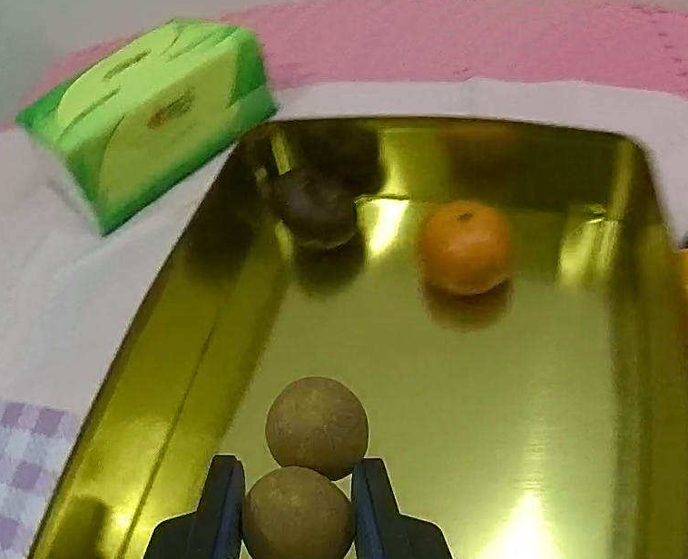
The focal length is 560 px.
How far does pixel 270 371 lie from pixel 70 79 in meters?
0.235

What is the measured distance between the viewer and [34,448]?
0.207 meters

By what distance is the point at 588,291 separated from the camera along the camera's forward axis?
8.50 inches

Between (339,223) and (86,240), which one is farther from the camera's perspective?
(86,240)

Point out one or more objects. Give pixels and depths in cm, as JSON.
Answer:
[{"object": "gold tray", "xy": [556, 467], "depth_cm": 17.2}, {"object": "brown round fruit", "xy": [298, 524], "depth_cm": 9.6}]

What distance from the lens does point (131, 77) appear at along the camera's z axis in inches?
11.01

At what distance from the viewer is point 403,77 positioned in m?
0.345

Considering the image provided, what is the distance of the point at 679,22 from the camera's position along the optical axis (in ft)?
1.181

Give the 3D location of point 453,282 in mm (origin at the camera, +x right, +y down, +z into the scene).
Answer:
(42, 1, 213)

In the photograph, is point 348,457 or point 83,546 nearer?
point 348,457

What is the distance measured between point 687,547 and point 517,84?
285 millimetres

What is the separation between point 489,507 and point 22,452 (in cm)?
19.2

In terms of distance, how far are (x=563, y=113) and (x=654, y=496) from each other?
22.3cm

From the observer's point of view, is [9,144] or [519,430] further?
[9,144]

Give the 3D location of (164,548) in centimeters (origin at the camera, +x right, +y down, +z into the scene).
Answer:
(-2.9, 4.5, 8.2)

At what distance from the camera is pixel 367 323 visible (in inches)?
8.82

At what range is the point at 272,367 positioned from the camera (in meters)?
0.218

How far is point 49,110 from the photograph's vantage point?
11.13 inches
